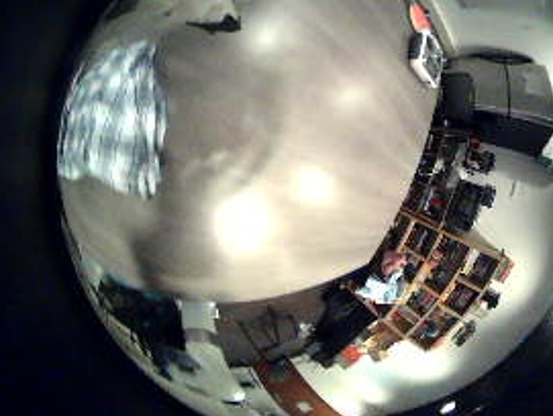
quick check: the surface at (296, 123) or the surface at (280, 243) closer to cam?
surface at (296, 123)
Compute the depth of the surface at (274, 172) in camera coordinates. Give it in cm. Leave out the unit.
25.1
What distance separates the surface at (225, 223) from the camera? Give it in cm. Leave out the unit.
27.0
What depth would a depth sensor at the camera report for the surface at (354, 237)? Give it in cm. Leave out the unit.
40.2
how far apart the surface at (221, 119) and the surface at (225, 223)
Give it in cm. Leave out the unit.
16.1
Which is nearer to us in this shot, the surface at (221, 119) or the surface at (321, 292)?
surface at (221, 119)
